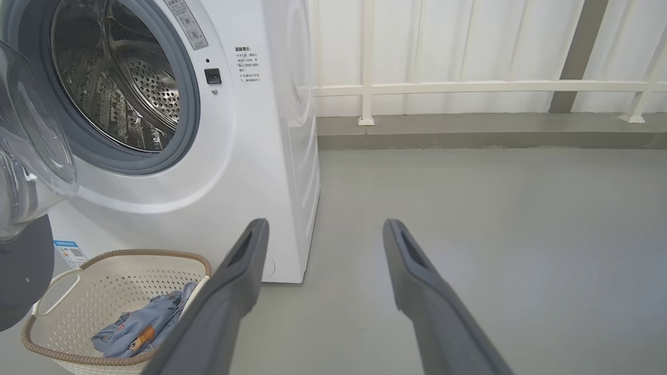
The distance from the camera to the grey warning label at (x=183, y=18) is 14.7 in.
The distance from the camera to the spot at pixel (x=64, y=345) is 18.7 in.
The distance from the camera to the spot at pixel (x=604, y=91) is 47.8 in.
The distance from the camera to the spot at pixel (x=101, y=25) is 23.1 in.
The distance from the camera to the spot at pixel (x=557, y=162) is 42.2 in.
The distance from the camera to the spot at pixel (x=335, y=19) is 43.1 in.
